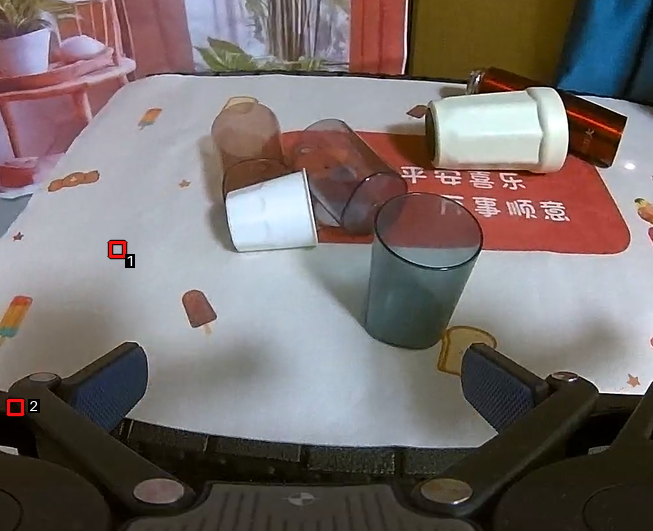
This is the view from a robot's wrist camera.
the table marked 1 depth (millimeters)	404
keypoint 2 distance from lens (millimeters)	79
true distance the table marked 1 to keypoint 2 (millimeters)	350
